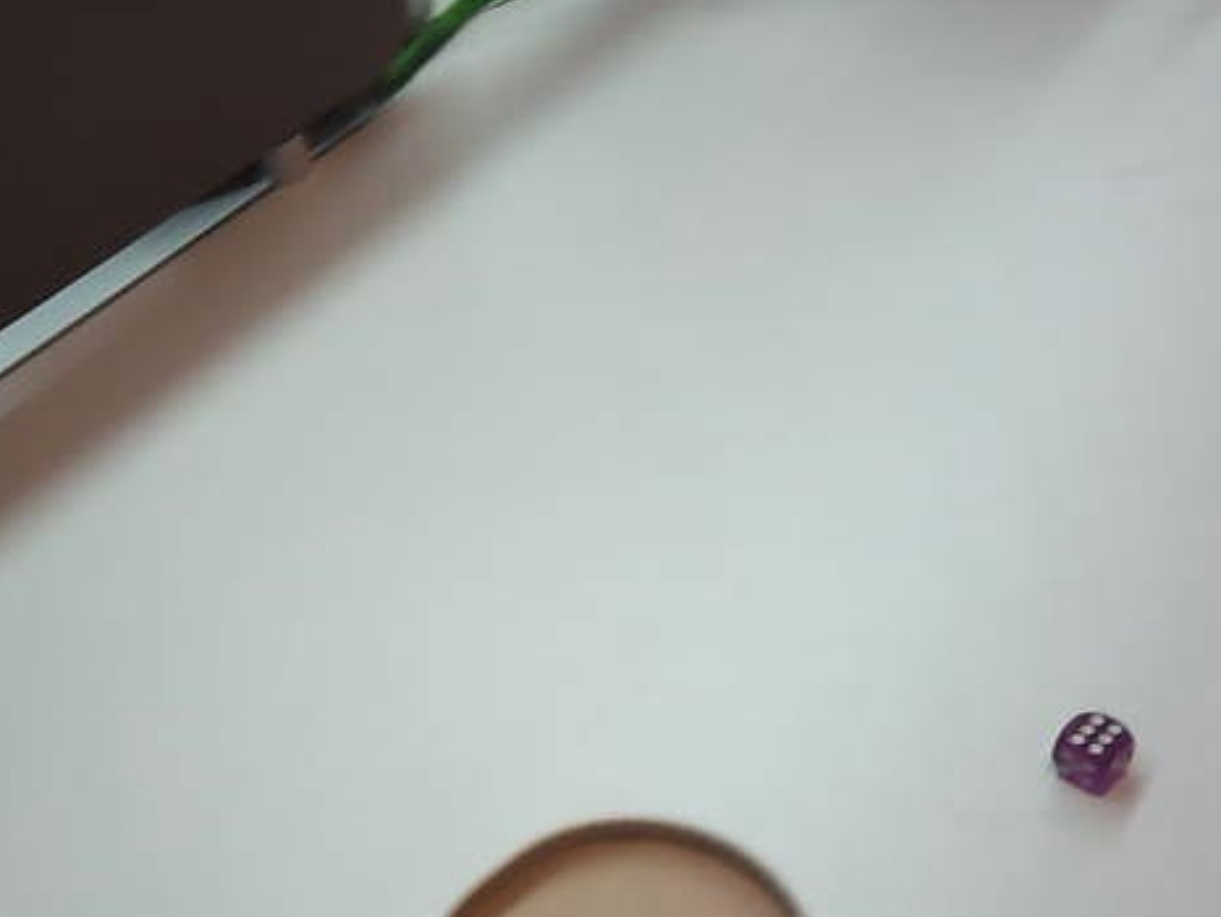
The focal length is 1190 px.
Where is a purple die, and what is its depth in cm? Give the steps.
Location: (1093, 745)
Edge pixels: (1075, 782), (1111, 718)
Apparent span = sqrt((1111 - 1075)^2 + (782 - 718)^2) = 73 px
Real span ≈ 1.5 cm
Distance from the camera = focal length * real span / apparent span = 1190 * 1.5 / 73 = 24.5 cm
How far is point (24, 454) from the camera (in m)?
0.48
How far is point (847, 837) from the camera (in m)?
0.26
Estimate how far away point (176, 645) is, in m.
0.37
